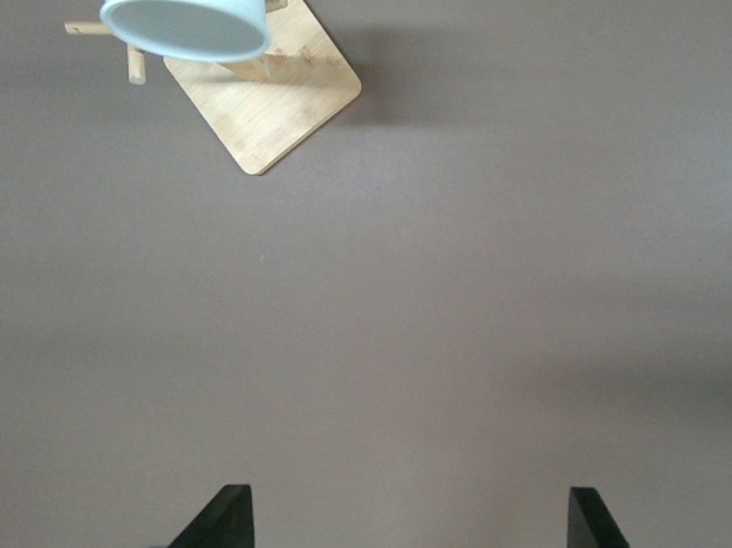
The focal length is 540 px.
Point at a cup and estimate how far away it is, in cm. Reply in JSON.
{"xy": [188, 17], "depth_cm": 31.5}
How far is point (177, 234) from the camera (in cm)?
60.6
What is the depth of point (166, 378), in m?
0.635
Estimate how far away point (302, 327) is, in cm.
61.1
